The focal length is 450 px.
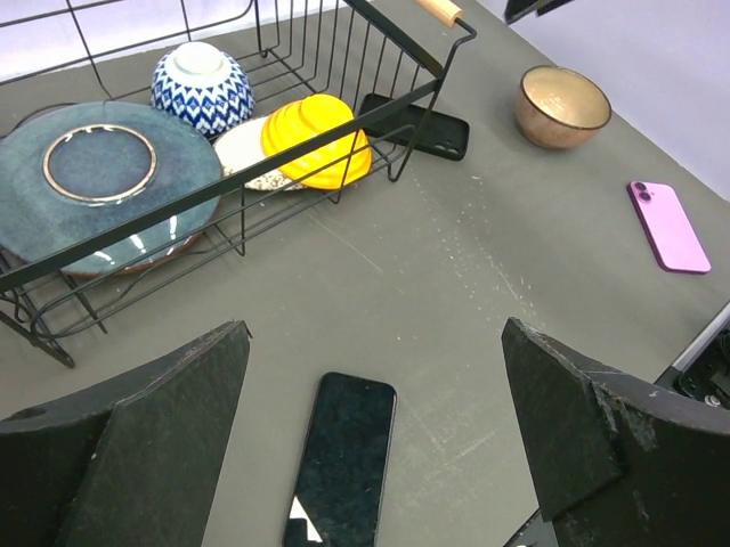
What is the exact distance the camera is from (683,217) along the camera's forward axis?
1.982ft

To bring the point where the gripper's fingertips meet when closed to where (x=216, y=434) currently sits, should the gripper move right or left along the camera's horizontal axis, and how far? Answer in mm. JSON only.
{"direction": "left", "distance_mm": 43}

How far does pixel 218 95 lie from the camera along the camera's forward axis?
0.484 m

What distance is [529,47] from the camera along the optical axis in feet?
2.532

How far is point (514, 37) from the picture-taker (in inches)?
30.76

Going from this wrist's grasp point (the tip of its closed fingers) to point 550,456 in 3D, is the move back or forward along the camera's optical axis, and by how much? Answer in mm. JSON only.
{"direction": "back", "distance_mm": 41}

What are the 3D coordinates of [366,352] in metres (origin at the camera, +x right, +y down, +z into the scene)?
(-0.004, 0.075, 0.426)

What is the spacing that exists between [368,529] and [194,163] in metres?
0.366

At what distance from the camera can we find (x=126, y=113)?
0.450 m

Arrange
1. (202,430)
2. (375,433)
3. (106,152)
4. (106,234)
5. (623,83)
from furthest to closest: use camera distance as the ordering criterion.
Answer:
1. (623,83)
2. (106,152)
3. (375,433)
4. (106,234)
5. (202,430)

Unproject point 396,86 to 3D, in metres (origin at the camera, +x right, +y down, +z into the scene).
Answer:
(0.037, -0.274, 0.645)

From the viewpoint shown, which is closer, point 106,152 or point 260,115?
point 106,152

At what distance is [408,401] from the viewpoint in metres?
0.409

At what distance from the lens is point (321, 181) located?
1.537 ft

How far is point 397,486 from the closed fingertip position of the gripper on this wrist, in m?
0.272

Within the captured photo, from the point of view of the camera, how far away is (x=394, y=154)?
0.572 meters

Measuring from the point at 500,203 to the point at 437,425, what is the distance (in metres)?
0.295

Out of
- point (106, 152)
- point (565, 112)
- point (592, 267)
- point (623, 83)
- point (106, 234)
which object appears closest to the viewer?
point (106, 234)

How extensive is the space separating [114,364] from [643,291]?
57.1cm

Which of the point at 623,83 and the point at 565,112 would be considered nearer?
the point at 565,112

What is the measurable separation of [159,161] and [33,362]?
0.675 feet

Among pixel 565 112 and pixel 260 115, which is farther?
pixel 565 112

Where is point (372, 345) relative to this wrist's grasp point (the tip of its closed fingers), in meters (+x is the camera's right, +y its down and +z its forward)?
(0.001, 0.050, 0.282)

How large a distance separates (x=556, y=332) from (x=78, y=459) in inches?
18.85

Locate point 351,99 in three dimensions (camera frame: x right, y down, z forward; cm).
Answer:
(-2.6, -23.9, 60.9)

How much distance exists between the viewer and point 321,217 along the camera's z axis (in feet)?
1.637

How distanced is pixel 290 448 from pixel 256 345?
0.318ft
